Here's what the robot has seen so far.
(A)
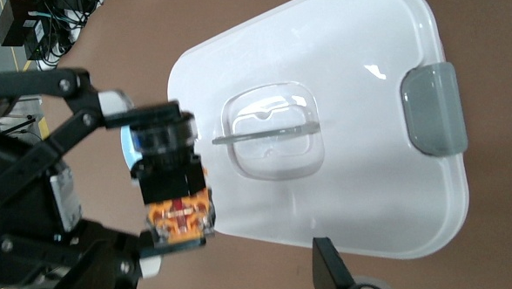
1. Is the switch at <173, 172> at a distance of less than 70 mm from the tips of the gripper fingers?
Yes.
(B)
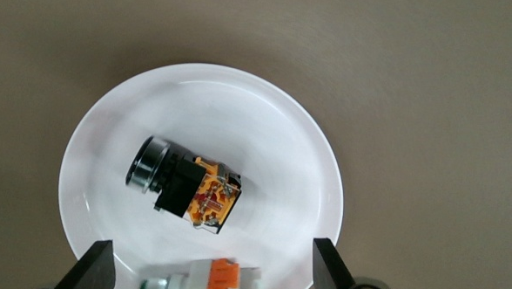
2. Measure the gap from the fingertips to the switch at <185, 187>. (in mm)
45 mm.
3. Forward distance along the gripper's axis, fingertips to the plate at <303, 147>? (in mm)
60 mm.
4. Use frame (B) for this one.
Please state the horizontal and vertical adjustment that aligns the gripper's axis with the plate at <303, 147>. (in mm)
56 mm to the right, 36 mm up.
